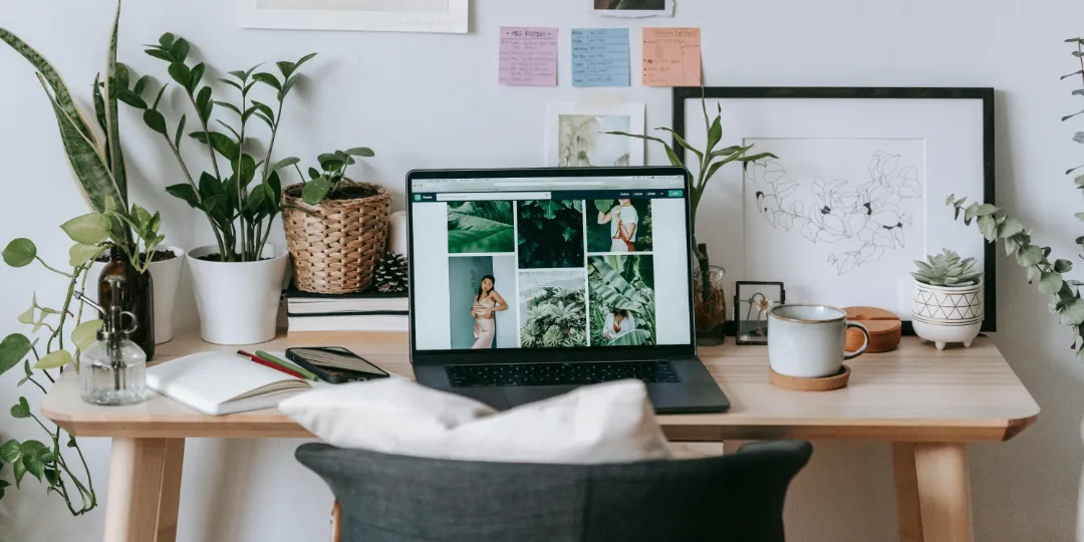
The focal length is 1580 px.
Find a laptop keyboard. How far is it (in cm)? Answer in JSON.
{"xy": [559, 374], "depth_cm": 199.9}
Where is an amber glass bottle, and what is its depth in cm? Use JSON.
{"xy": [130, 297], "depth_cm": 201.9}
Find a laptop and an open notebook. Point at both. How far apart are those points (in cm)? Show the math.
Laptop: pixel (554, 284), depth ≈ 208.4 cm
Open notebook: pixel (222, 382), depth ≈ 189.7 cm
Offset in the image plane ≈ 41.6 cm
Depth offset = 208.4 − 189.7 = 18.7 cm
Total distance = √(offset in the image plane² + depth offset²) = √(41.6² + 18.7²) = 45.6 cm
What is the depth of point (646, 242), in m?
2.087
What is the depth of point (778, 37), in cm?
220.5
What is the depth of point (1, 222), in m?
2.227
